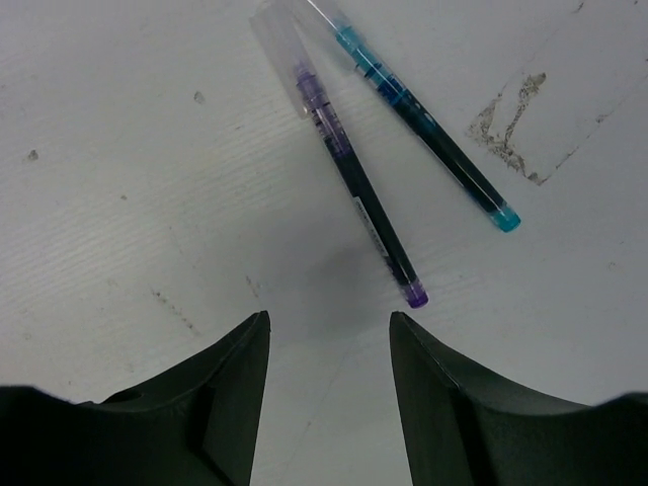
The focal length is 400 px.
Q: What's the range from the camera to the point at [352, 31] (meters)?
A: 0.16 m.
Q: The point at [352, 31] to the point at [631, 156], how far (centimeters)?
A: 14 cm.
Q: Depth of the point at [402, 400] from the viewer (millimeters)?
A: 125 mm.
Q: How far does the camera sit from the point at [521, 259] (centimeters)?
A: 19 cm.
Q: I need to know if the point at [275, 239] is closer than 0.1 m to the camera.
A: No.
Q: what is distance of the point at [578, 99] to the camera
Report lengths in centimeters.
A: 17 cm.
